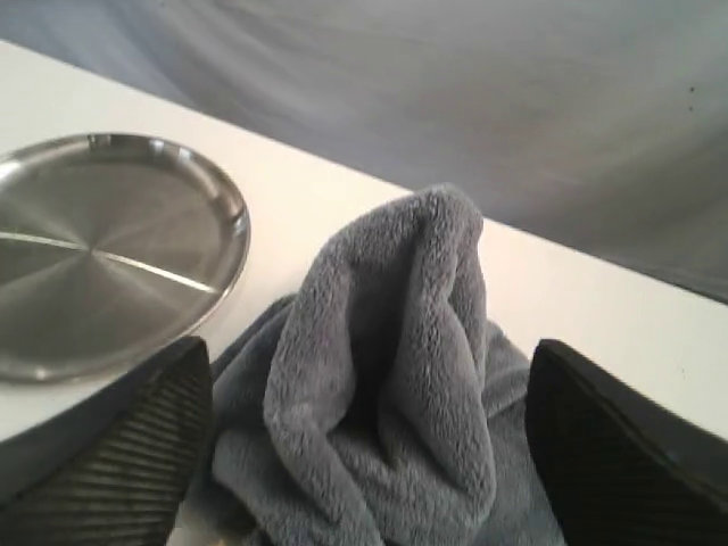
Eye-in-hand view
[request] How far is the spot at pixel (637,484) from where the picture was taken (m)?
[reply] around 0.077 meters
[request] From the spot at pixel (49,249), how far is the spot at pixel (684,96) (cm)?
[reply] around 94.6 centimeters
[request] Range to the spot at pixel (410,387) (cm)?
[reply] around 29.1 centimeters
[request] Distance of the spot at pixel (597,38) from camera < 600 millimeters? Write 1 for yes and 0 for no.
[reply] 0
